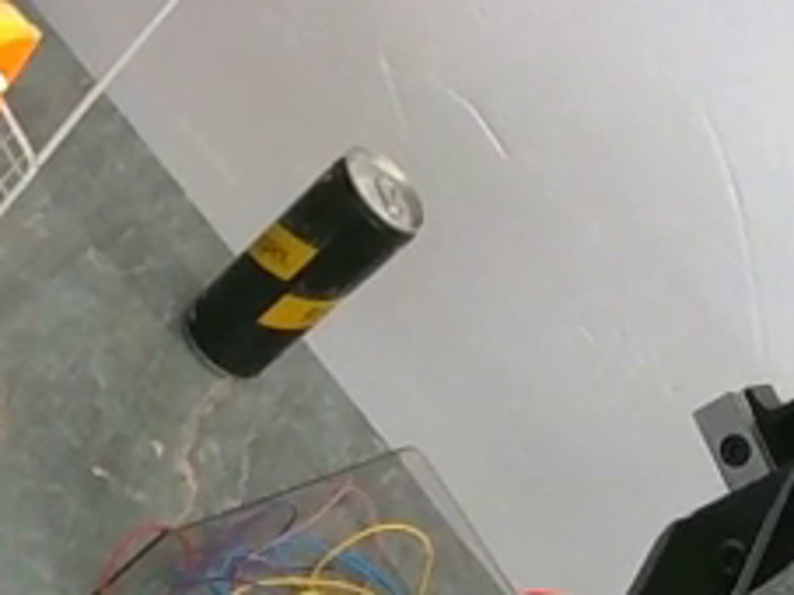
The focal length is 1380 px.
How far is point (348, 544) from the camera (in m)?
0.781
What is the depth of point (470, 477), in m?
0.913
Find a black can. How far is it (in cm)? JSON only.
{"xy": [351, 222], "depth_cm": 71.3}
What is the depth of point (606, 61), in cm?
80.2
